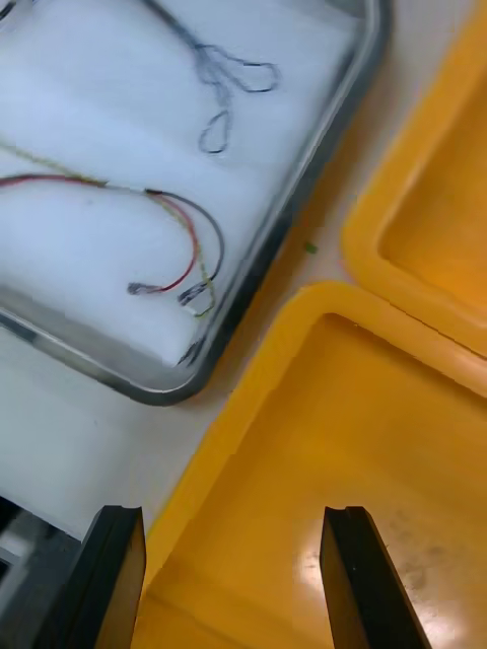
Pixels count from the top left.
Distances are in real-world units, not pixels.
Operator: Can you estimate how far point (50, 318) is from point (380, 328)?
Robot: 205mm
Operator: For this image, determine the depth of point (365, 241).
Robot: 174mm
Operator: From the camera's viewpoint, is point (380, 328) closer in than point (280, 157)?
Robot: yes
